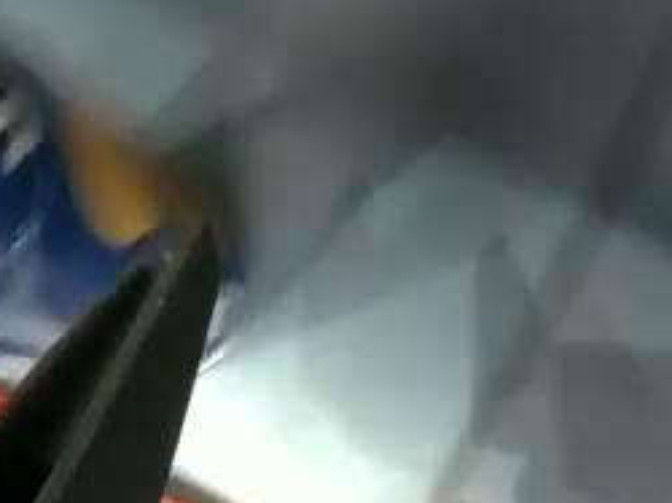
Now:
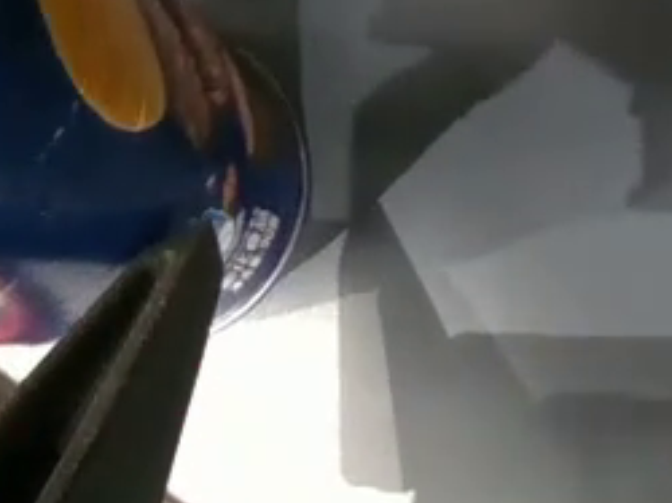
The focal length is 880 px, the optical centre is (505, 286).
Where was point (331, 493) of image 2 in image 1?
[232, 430]
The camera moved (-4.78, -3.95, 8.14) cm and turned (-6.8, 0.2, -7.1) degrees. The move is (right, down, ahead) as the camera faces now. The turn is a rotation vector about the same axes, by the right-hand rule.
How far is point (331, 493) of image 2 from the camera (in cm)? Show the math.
In image 1: (232, 430)
Lens distortion: small
With the camera's turn undone = (232, 430) rotated by (6.8, -0.2, 7.1) degrees = (222, 290)
Disparity in y = 290 - 493 = -203 px
Pixels from centre = 290 - 286 = 4 px
Depth = (focal length * move down - pixels from centre * move ahead) / disparity = (880 * (-3.95) - 4 * 8.14) / (-203) = (-3476 - 32.56) / (-203) = -3508.56 / (-203) = 17.3 cm
